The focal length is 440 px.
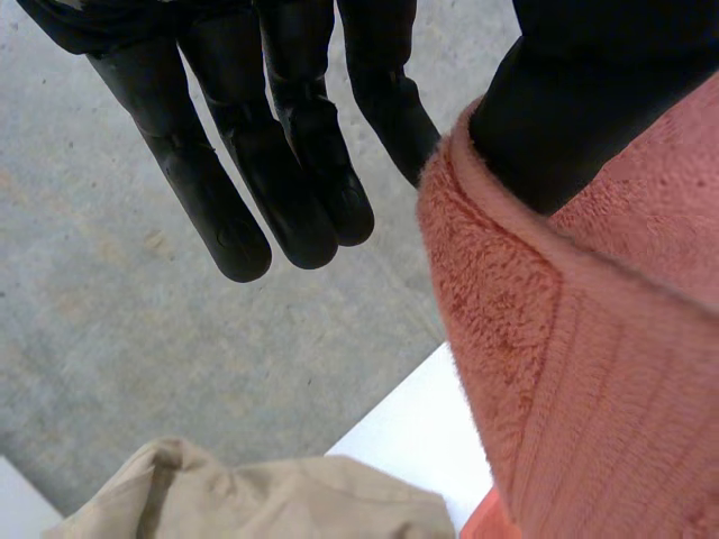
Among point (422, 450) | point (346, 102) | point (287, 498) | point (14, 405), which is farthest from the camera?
point (346, 102)

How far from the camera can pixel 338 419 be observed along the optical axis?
69.2cm

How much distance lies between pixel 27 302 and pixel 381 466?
51.8cm

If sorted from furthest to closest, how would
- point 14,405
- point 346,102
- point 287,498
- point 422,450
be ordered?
point 346,102 > point 14,405 > point 422,450 > point 287,498

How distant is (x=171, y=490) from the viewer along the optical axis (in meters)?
0.331

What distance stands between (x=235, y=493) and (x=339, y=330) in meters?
0.355

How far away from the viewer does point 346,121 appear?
71.8cm

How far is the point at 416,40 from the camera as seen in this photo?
0.756 m

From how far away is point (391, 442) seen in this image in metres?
0.564

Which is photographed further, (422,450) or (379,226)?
(379,226)

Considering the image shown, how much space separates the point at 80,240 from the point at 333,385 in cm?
42.1

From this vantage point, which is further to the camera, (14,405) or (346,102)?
(346,102)

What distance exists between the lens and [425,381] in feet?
2.156

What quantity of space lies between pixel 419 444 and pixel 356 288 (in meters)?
0.274

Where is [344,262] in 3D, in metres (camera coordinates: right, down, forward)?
(-0.026, -0.018, 0.706)

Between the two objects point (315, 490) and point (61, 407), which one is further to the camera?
point (61, 407)

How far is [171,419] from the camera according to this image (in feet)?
2.069

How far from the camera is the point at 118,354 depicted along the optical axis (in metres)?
0.617

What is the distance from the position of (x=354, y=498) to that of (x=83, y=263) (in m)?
0.496

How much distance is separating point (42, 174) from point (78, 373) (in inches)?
10.99

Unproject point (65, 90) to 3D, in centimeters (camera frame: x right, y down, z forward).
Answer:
(-41.5, -25.8, 61.5)

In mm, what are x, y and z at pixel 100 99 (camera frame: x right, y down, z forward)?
(-372, -249, 625)

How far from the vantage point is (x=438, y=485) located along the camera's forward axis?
42.7cm
